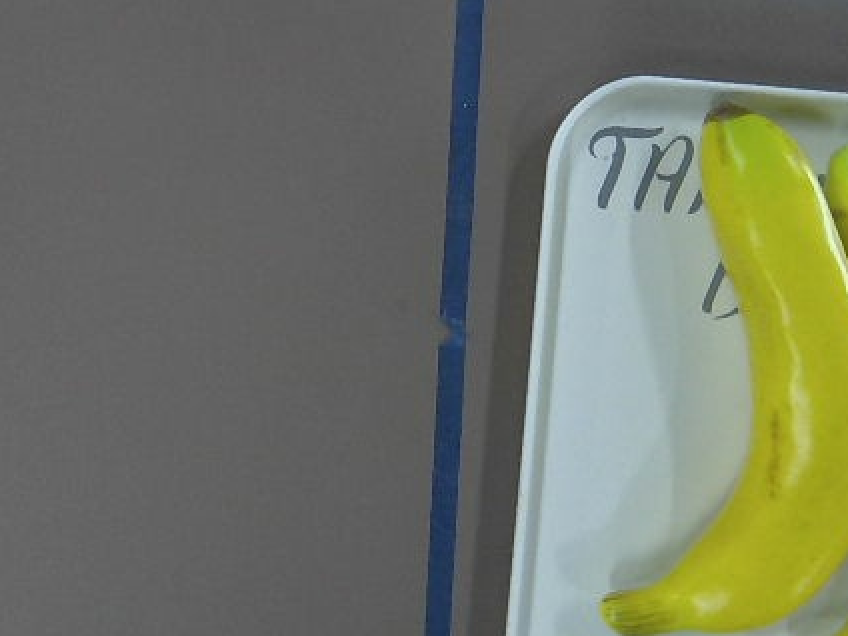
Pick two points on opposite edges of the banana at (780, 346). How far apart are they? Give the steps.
Physical span ~ 16.2 cm
Opposite edges: (720, 631), (816, 181)
Span in the image = sqrt((816 - 720)**2 + (631 - 181)**2) = 460 px
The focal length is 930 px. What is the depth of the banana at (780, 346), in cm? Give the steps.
Distance from the camera = focal length * physical span / span in the image = 930 * 16.2 / 460 = 32.8 cm
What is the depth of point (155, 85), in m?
0.34
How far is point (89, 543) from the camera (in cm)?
34.9
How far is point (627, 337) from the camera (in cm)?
34.7
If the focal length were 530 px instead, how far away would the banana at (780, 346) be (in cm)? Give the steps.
Distance from the camera = focal length * physical span / span in the image = 530 * 16.2 / 460 = 18.7 cm
